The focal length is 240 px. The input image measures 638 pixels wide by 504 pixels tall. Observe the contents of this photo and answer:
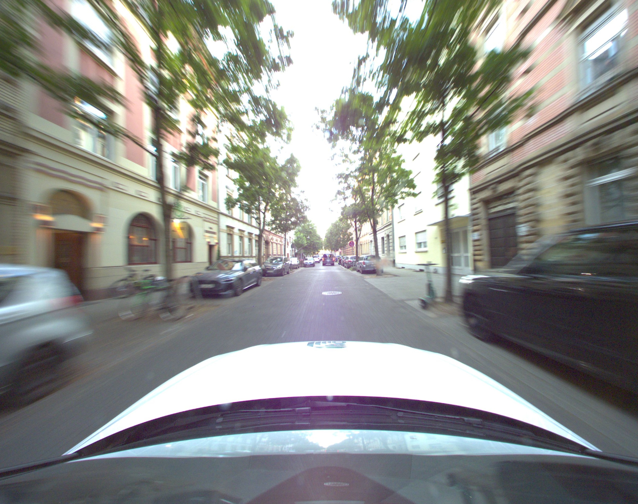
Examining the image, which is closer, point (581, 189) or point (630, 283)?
point (630, 283)

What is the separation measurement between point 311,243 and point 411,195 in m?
37.4

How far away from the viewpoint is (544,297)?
2.70 meters

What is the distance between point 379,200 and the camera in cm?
1735

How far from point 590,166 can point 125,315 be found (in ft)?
41.8

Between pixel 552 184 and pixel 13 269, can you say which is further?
pixel 552 184

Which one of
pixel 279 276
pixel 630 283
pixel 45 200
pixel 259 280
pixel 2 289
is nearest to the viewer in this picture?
pixel 630 283

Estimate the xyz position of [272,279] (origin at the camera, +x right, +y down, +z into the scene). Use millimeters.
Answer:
(-3418, 1901, 15956)

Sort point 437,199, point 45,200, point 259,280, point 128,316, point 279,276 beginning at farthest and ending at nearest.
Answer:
point 279,276
point 437,199
point 259,280
point 45,200
point 128,316

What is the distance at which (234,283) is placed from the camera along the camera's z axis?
363 inches

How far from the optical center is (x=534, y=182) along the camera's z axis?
25.2ft

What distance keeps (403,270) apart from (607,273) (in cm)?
1782

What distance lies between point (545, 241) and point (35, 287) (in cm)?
607

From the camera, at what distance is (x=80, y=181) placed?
7890 mm

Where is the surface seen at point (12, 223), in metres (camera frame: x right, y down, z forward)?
(-7.81, -0.66, 5.99)

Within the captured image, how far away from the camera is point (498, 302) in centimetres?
350

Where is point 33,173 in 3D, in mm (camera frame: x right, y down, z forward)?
(-8045, -2121, 6611)

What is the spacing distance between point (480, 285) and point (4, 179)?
10.9 m

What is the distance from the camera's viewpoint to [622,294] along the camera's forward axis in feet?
6.49

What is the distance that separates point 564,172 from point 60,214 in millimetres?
14768

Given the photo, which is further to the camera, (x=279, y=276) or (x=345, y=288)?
(x=279, y=276)

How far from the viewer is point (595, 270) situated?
232 cm

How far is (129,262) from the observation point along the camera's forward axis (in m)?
10.1
